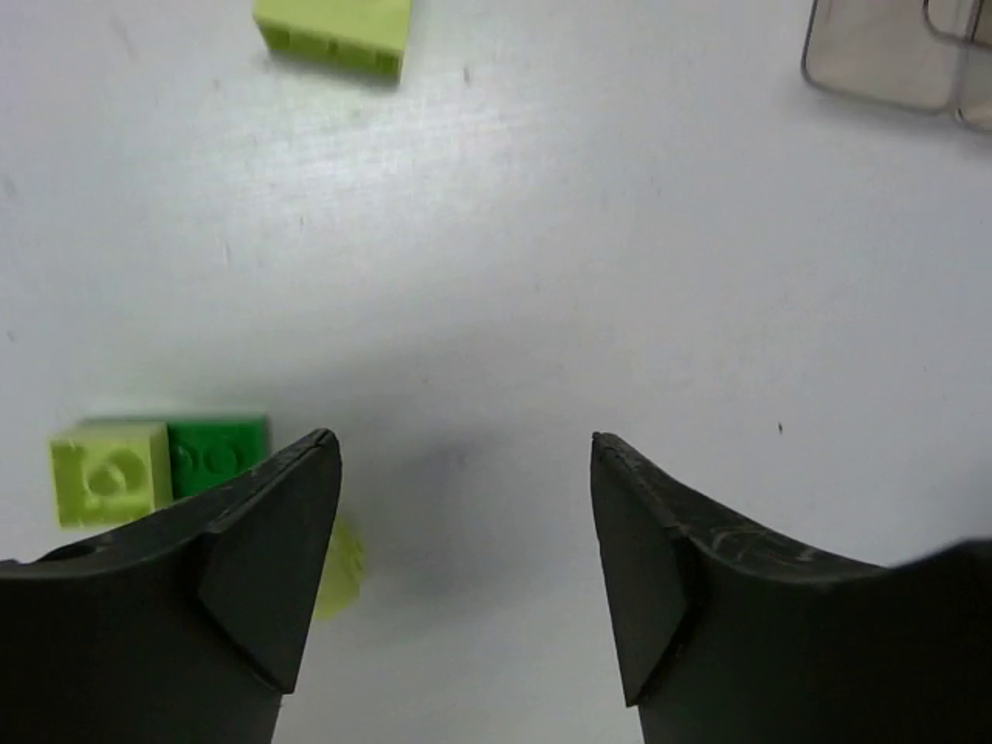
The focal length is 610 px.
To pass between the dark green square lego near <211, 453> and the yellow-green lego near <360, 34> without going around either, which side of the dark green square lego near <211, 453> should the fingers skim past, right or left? right
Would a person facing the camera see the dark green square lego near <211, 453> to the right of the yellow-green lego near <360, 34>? yes
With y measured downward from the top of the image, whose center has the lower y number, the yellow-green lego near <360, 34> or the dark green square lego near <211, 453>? the yellow-green lego
